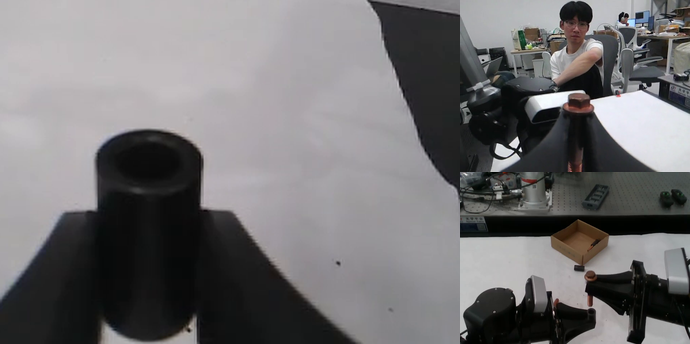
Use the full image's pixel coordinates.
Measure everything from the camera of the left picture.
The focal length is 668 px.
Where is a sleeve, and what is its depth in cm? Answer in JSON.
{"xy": [148, 214], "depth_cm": 10.4}
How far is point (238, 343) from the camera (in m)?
0.079
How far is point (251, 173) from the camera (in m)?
0.371
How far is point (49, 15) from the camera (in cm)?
52.9
